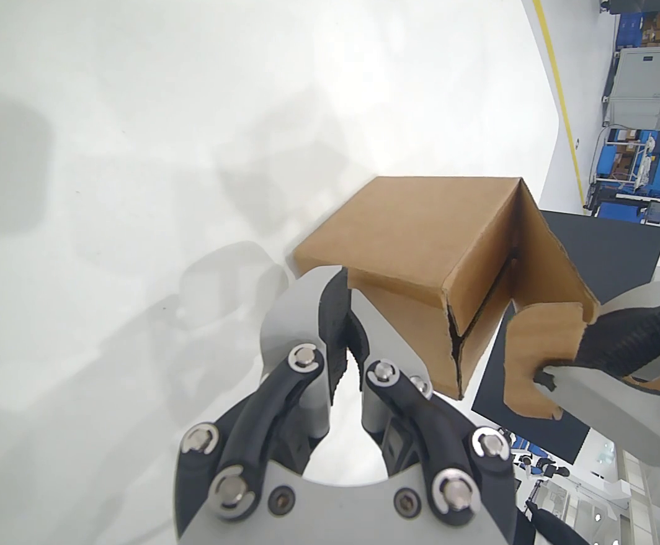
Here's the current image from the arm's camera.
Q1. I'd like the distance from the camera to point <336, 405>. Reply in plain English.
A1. Seen from the camera, point <336, 405> lies at a depth of 211 mm.

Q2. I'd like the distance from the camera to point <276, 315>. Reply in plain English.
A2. Seen from the camera, point <276, 315> lies at a depth of 83 mm.

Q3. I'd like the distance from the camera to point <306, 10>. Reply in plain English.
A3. Seen from the camera, point <306, 10> lies at a depth of 129 mm.

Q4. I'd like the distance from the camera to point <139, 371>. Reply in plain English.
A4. Seen from the camera, point <139, 371> lies at a depth of 113 mm.

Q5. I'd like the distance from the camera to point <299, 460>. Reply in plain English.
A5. Seen from the camera, point <299, 460> lies at a depth of 78 mm.

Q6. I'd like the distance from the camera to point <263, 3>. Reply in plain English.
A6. Seen from the camera, point <263, 3> lies at a depth of 116 mm.

